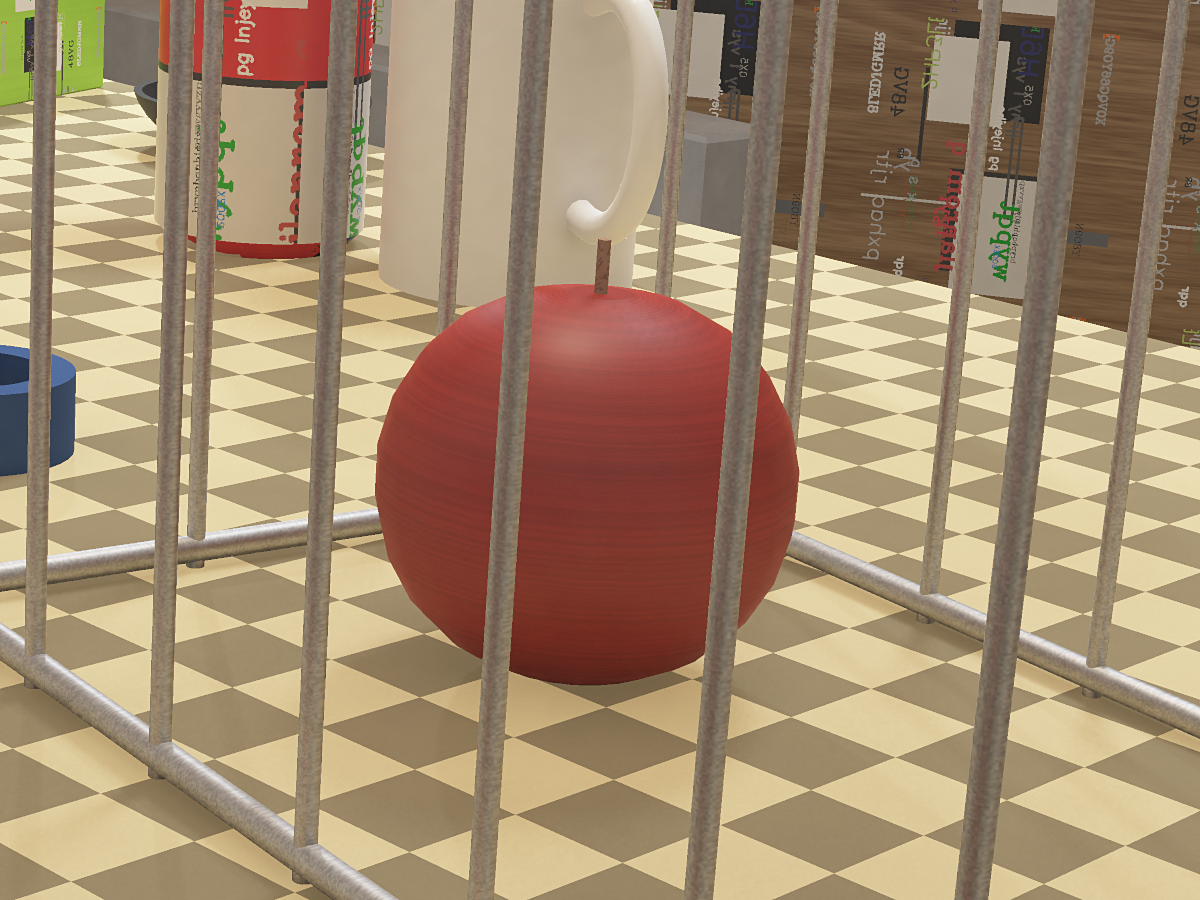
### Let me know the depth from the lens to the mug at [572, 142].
81.9 cm

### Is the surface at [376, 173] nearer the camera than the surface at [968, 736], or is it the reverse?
the surface at [968, 736]

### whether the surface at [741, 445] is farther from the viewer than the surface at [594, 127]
no

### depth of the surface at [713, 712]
35.4 cm

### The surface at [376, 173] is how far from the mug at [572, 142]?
21.3 cm

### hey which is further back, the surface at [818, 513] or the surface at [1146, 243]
the surface at [818, 513]

